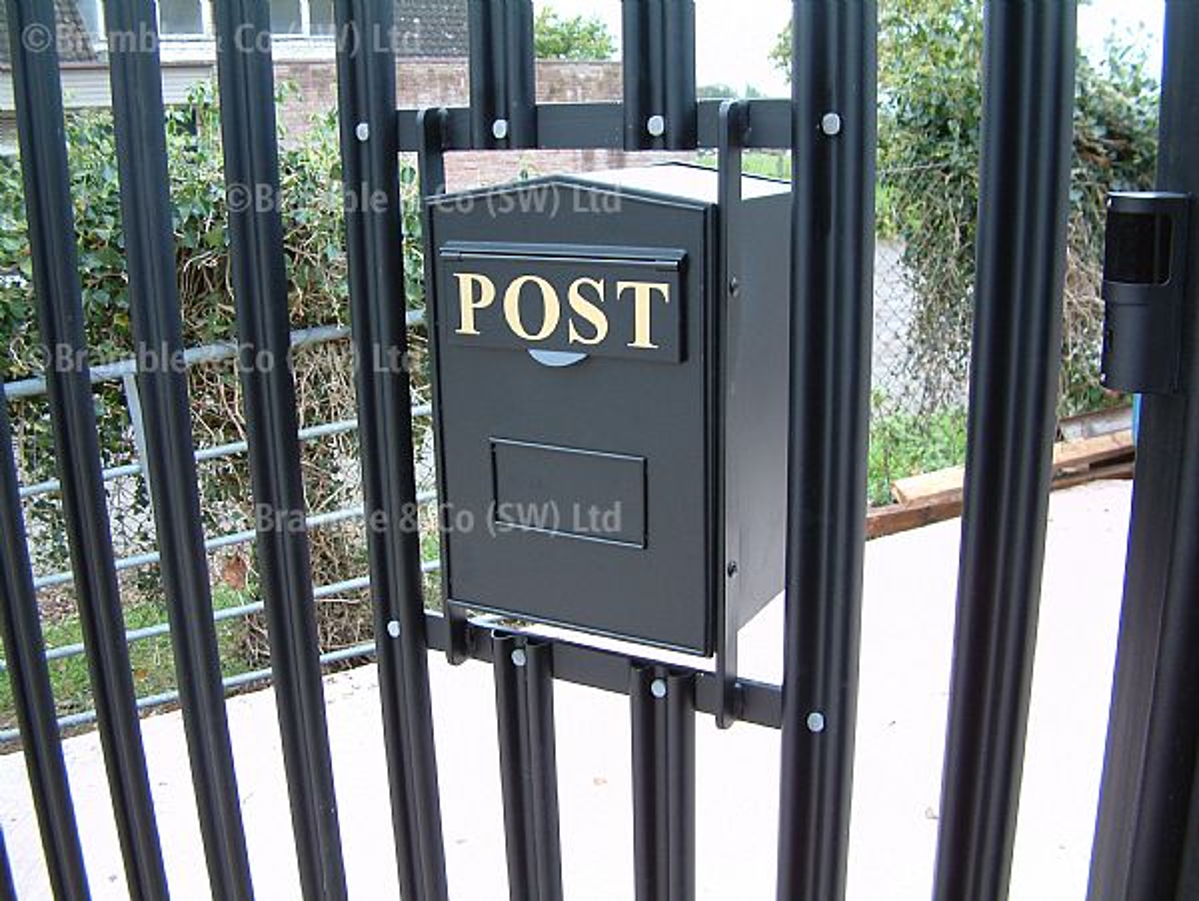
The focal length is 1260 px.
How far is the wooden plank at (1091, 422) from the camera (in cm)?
520.7
